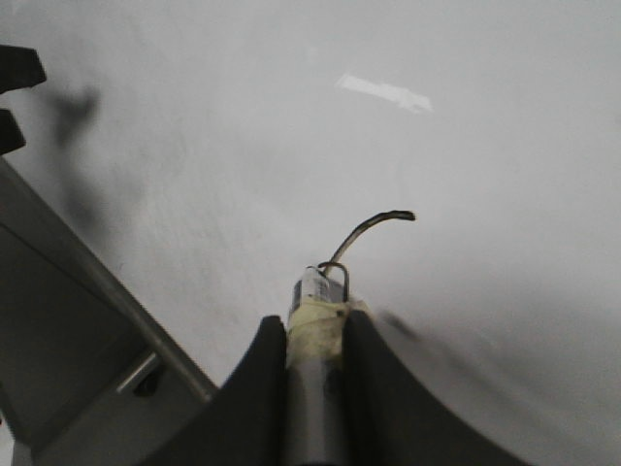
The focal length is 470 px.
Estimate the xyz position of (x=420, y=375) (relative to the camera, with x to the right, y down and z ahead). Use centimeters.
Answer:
(4.0, 5.8, 18.1)

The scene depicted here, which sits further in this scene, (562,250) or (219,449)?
(562,250)

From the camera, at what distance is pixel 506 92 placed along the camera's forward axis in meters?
0.14

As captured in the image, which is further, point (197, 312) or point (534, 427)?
point (197, 312)

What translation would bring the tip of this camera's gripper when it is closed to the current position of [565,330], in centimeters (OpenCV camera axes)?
(7.3, 0.0, 2.4)

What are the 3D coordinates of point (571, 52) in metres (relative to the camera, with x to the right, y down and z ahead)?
(0.070, -0.047, 0.131)

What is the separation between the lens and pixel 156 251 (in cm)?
32.3

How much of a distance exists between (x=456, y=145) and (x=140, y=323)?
0.27m

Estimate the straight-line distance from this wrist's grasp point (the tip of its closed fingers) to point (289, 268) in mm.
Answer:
111

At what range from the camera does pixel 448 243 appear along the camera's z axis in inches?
6.50

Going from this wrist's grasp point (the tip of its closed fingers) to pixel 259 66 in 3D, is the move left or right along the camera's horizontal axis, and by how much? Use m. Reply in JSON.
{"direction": "left", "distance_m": 0.027}

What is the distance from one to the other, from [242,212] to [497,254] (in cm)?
13.7

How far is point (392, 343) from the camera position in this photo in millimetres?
189

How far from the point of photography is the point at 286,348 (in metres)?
0.10

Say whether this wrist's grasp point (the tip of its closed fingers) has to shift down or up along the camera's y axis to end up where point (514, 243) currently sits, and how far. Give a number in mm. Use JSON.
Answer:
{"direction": "up", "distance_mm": 25}

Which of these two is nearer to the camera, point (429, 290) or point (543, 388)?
point (543, 388)

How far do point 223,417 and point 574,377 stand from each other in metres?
0.12

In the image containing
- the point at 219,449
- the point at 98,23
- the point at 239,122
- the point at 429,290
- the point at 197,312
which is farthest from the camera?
the point at 98,23

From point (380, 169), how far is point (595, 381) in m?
0.10

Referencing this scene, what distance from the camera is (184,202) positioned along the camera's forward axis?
0.946ft

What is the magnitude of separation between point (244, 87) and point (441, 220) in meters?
0.12

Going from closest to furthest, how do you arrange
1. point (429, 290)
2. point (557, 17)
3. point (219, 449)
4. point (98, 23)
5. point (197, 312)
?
point (219, 449) → point (557, 17) → point (429, 290) → point (197, 312) → point (98, 23)

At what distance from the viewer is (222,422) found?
0.07 metres

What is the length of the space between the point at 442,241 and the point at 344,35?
3.49 inches

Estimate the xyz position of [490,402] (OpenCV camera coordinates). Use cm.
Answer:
(5.9, 6.1, 16.2)

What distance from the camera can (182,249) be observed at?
29.8 cm

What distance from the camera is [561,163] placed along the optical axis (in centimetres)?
13.6
